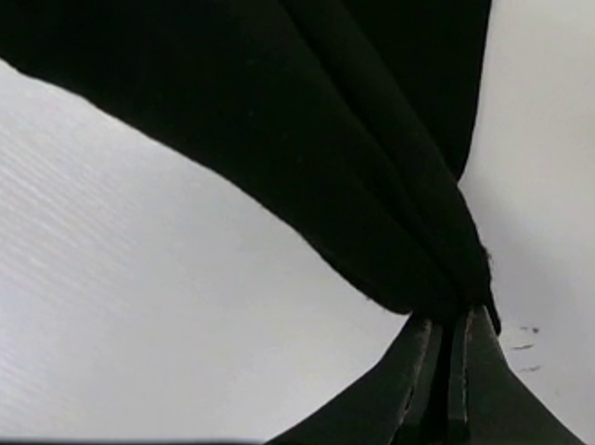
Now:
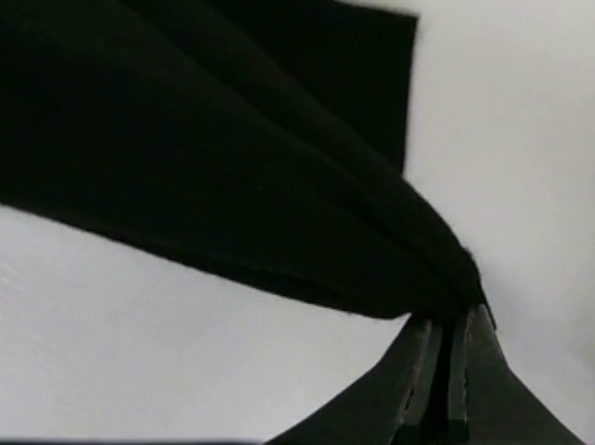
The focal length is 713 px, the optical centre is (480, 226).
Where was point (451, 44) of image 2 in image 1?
out of view
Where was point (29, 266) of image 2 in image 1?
[72, 213]
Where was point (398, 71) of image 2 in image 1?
[474, 22]
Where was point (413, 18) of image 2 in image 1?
out of view
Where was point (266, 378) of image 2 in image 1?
[314, 346]
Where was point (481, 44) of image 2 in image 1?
out of view
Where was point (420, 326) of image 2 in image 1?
on the gripper
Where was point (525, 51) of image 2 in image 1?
out of view
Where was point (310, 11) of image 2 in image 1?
out of view
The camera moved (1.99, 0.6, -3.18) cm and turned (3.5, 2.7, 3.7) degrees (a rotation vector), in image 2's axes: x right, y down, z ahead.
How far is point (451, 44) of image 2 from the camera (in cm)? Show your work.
Same point in image 1: out of view, so can't triangulate
Depth ≈ 41.5 cm
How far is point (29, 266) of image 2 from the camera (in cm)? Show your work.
Same point in image 1: (72, 213)
Lens distortion: too large to triangulate
Depth ≈ 35.0 cm
